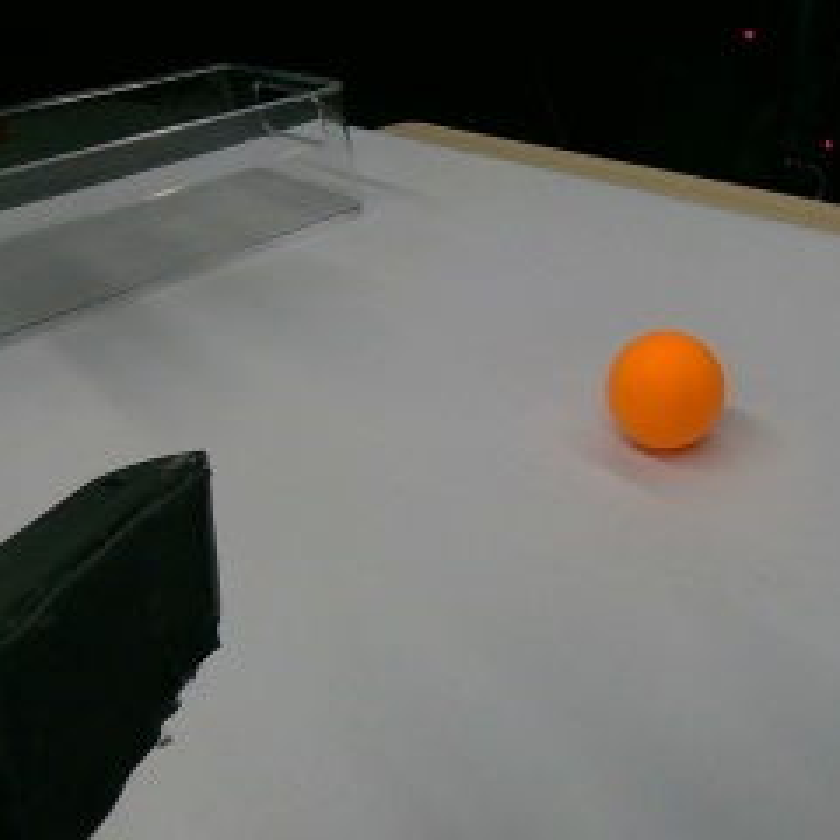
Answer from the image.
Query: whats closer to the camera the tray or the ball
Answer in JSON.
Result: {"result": "ball"}
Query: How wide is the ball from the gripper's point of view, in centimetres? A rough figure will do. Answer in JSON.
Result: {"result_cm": 4}
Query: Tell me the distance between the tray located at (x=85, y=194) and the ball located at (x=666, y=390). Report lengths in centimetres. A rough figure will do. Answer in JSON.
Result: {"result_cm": 30}
